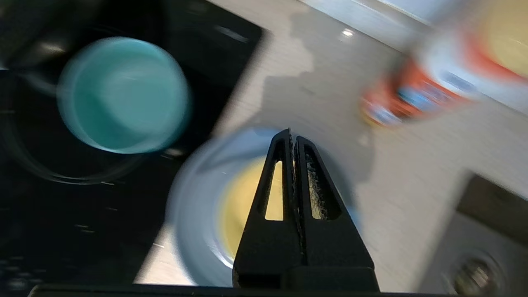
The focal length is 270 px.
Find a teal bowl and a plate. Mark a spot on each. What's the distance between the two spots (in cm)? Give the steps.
Teal bowl: pixel (122, 95), depth ≈ 28.9 cm
Plate: pixel (193, 206), depth ≈ 29.3 cm
Difference across the image ≈ 14.3 cm
Depth difference = 29.3 − 28.9 = 0.4 cm
Total distance = √(difference across the image² + depth difference²) = √(14.3² + 0.4²) = 14.3 cm
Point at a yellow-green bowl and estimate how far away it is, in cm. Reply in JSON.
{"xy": [243, 201], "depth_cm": 28.9}
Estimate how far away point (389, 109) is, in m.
0.278
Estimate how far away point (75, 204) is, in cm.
29.7
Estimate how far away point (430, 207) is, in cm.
31.0
